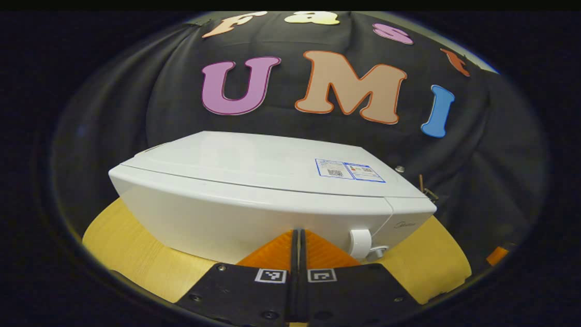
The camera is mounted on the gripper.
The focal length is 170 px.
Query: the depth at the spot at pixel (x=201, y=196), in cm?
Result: 12.5 cm
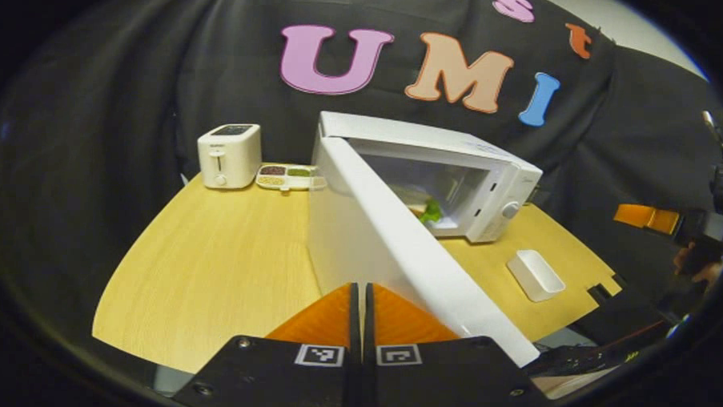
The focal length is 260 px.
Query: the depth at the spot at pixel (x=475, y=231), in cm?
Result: 51.8 cm
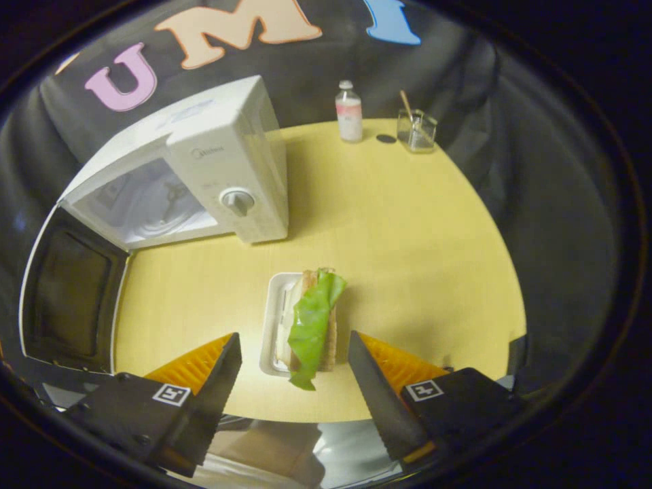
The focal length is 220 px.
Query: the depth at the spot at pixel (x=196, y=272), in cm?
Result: 34.9 cm
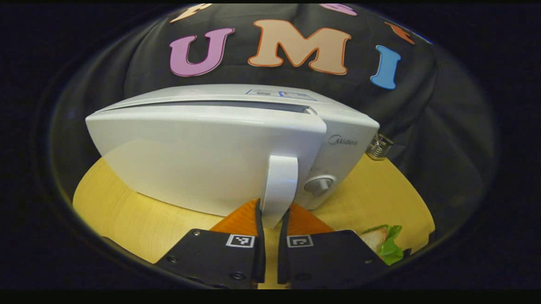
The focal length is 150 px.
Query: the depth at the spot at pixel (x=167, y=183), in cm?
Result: 17.5 cm
